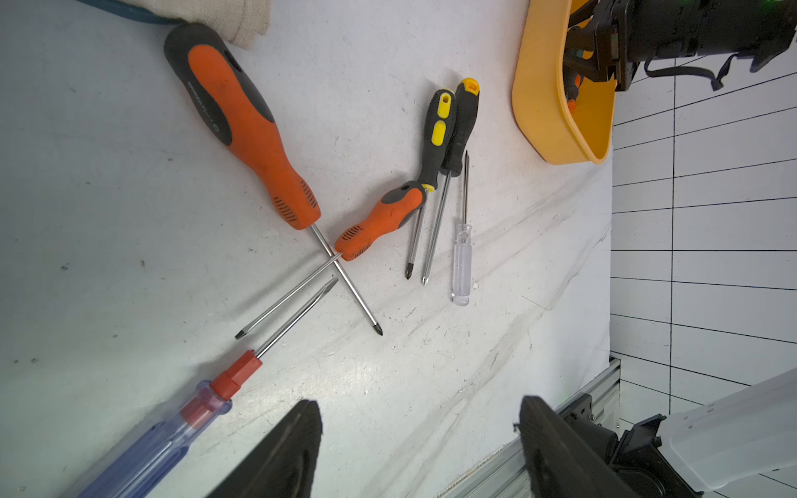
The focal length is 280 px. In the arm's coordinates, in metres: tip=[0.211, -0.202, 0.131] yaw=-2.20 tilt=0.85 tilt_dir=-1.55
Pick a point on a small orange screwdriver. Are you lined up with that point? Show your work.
Small orange screwdriver: pixel (402, 201)
Going straight down, the gripper lands at: (291, 333)
Offset right in the image ≈ 0.072 m
Offset up in the image ≈ 0.083 m
Image right, in the arm's axes = (cos(yaw), sin(yaw)) = (cos(-2.20), sin(-2.20)) = (-0.589, -0.808)
Image up, in the arm's axes = (-sin(yaw), cos(yaw)) = (0.808, -0.589)
Move = offset right · image right + offset up · image up = 0.072 · (-0.589, -0.808) + 0.083 · (0.808, -0.589) = (0.025, -0.107) m
New position = tip + move = (0.211, -0.202) + (0.025, -0.107) = (0.236, -0.309) m
Distance to move = √(0.025² + (-0.107)²) = 0.110 m
Lined up (within 0.02 m)? 0.110 ≥ 0.02, so no
